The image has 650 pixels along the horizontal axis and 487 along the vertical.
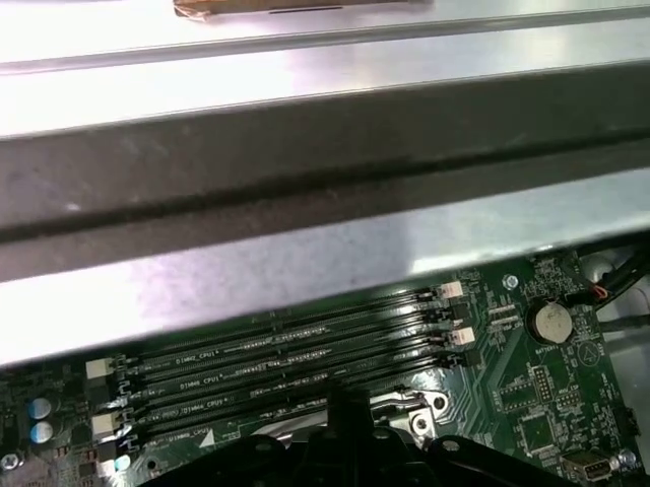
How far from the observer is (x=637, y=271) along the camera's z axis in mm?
223

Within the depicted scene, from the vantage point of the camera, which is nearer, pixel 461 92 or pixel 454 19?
pixel 461 92

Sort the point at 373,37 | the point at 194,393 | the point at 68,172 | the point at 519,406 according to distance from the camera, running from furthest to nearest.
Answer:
1. the point at 373,37
2. the point at 519,406
3. the point at 194,393
4. the point at 68,172

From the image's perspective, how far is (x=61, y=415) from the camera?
16.2 cm

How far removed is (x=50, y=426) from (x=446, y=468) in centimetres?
14.8

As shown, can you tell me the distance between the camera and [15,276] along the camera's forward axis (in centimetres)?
3.2

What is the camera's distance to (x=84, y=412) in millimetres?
164

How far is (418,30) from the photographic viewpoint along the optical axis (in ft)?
0.784

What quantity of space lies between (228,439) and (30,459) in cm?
7.7

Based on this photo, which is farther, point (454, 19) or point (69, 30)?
point (454, 19)

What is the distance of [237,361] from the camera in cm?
17.5

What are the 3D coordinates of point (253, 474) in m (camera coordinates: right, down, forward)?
(-0.017, 0.053, 0.094)

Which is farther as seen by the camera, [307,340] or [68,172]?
[307,340]

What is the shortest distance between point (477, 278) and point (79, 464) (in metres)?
0.194

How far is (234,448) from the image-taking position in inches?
3.91

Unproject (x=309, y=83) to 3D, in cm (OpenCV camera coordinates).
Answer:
(-0.8, -9.1, 22.1)

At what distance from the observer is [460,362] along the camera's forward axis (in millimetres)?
177

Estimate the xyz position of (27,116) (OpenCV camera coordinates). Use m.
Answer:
(-0.144, -0.065, 0.193)

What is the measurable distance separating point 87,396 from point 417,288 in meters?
0.151

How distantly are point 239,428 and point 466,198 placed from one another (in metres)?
0.163

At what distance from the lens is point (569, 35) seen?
25.3 centimetres

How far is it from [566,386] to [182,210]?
223 mm

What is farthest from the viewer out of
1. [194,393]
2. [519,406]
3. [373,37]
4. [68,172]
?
[373,37]
